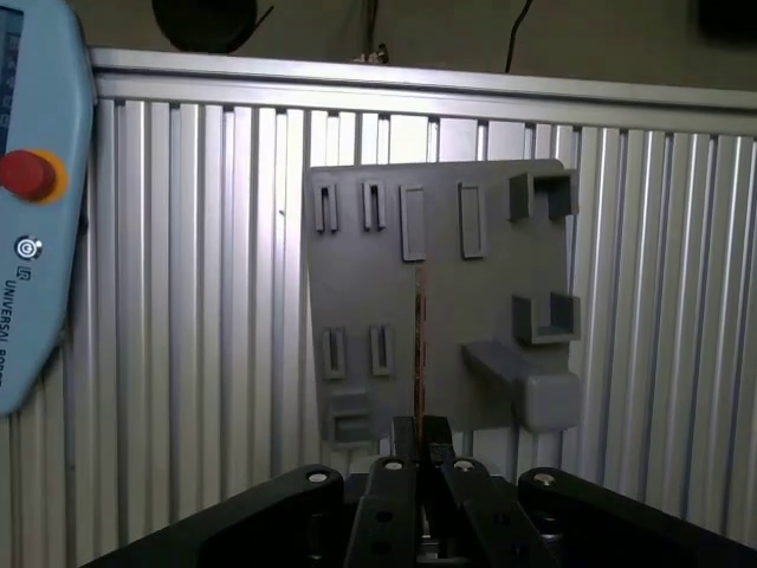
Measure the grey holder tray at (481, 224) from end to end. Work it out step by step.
Physical size ≈ 19.8 cm
Opposite edges: (313, 308), (574, 298)
Apparent size = √((574 − 313)² + (308 − 298)²) = 261 px
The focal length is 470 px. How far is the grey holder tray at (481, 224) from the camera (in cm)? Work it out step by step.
Distance = focal length × physical size / apparent size = 470 × 19.8 / 261 = 35.7 cm
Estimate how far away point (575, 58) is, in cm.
119.1
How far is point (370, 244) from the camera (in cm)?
36.1
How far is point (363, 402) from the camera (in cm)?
36.0
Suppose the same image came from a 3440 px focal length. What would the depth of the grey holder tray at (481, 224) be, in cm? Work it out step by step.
Distance = focal length × physical size / apparent size = 3440 × 19.8 / 261 = 261.0 cm
